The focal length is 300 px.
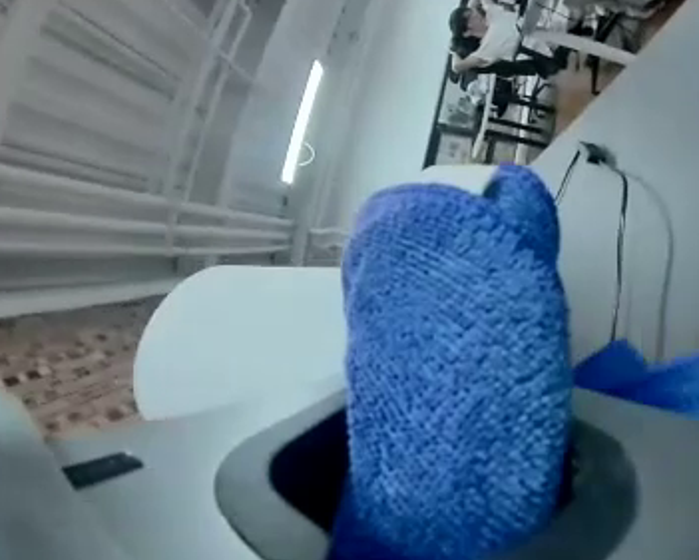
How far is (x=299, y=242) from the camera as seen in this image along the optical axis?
3.530 metres

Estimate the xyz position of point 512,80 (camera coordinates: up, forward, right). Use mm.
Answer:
(2146, 2460, 1702)

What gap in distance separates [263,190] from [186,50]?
1.742 metres

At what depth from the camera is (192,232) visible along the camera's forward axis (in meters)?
2.035

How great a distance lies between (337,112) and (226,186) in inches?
66.20

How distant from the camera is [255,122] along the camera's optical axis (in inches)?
110.98

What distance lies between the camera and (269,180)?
11.285 ft

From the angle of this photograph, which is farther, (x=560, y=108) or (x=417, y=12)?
(x=417, y=12)

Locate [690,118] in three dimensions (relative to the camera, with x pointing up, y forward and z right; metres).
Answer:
(0.126, 0.125, 0.281)

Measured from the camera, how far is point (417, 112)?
3.560 meters

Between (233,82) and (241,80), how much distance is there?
0.071 metres

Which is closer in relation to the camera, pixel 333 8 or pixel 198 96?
pixel 198 96

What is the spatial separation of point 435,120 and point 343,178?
1504 mm

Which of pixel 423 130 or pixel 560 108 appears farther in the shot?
pixel 423 130

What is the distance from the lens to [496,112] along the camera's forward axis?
2804 mm

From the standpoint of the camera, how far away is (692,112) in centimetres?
12.1

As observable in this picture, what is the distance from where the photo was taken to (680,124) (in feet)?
0.454
